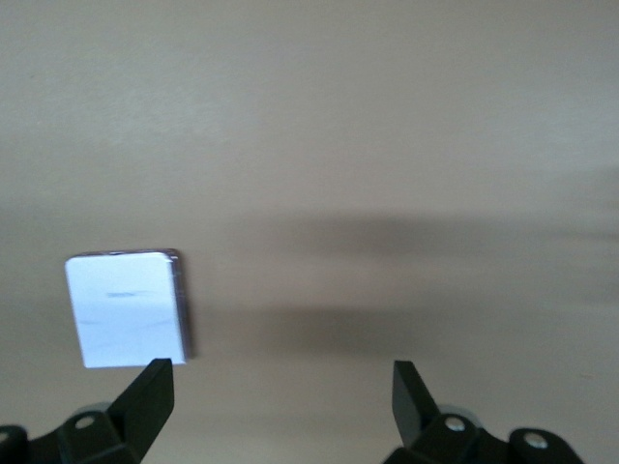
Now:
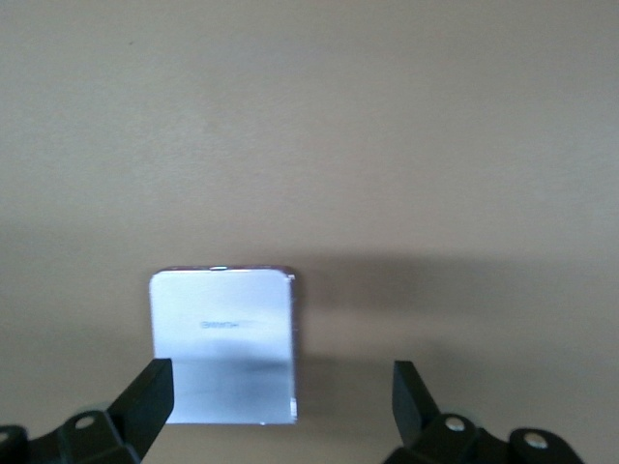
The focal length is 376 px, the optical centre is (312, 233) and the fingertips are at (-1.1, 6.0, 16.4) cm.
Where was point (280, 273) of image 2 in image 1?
[163, 255]
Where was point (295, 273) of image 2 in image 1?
[178, 254]
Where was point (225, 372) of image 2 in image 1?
[127, 329]
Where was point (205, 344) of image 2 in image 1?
[111, 309]
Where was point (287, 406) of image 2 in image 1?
[177, 352]
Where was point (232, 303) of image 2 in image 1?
[128, 278]
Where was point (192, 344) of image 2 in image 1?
[102, 310]
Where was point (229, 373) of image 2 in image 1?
[131, 329]
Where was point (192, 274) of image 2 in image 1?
[97, 258]
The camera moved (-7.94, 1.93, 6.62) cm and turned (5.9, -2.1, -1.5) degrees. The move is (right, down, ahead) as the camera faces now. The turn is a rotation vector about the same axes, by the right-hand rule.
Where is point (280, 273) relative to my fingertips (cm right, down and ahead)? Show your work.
Same point in image 1: (163, 255)
Lens distortion: small
Without the rotation = (163, 255) rotated by (-5.9, 2.1, 1.5) degrees = (176, 290)
Disparity in x = 176 - 280 = -104 px
Pixels from centre = 176 - 312 = -136 px
Depth = (focal length * move right - pixels from centre * move ahead) / disparity = (376 * (-7.94) - (-136) * 6.62) / (-104) = (-2985.44 - (-900.32)) / (-104) = -2085.12 / (-104) = 20.0 cm
Right of the camera = (x - centre x) * depth / focal length = (280 - 312) * 20.0 / 376 = -1.7 cm
Down from the camera = (y - centre y) * depth / focal length = (273 - 233) * 20.0 / 376 = 2.1 cm
Offset = (right, down, depth) - fingertips = (-1.7, 2.1, 20.0) - (-1.1, 6.0, 16.4) = (-0.6, -3.9, 3.6) cm
Would closing now pinch that exact spot? no
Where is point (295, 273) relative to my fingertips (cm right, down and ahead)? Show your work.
Same point in image 1: (178, 254)
Lens distortion: small
Without the rotation = (178, 254) rotated by (-5.9, 2.1, 1.5) degrees = (191, 289)
Disparity in x = 191 - 295 = -104 px
Pixels from centre = 191 - 312 = -121 px
Depth = (focal length * move right - pixels from centre * move ahead) / disparity = (376 * (-7.94) - (-121) * 6.62) / (-104) = (-2985.44 - (-801.02)) / (-104) = -2184.42 / (-104) = 21.0 cm
Right of the camera = (x - centre x) * depth / focal length = (295 - 312) * 21.0 / 376 = -0.9 cm
Down from the camera = (y - centre y) * depth / focal length = (273 - 233) * 21.0 / 376 = 2.2 cm
Offset = (right, down, depth) - fingertips = (-0.9, 2.2, 21.0) - (-1.1, 6.0, 16.4) = (0.2, -3.8, 4.6) cm
Would closing now pinch that exact spot? no
